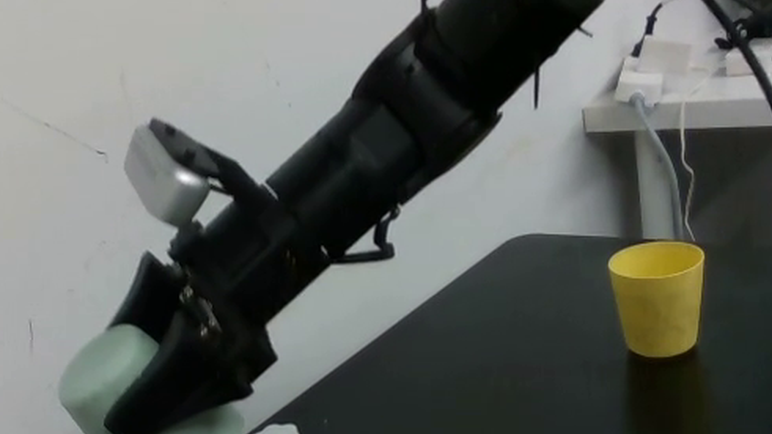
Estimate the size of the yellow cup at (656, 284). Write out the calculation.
Real size ~ 10.9 cm
Edges: (656, 242), (656, 357)
Size in pixels = 357 - 242 = 115 px
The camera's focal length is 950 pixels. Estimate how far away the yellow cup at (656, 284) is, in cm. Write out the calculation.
Distance = focal length * real size / size in pixels = 950 * 10.9 / 115 = 90.0 cm
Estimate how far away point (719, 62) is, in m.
1.336
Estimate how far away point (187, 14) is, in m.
0.796
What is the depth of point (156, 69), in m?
0.782
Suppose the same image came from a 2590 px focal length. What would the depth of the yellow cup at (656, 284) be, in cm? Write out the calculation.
Distance = focal length * real size / size in pixels = 2590 * 10.9 / 115 = 245.5 cm
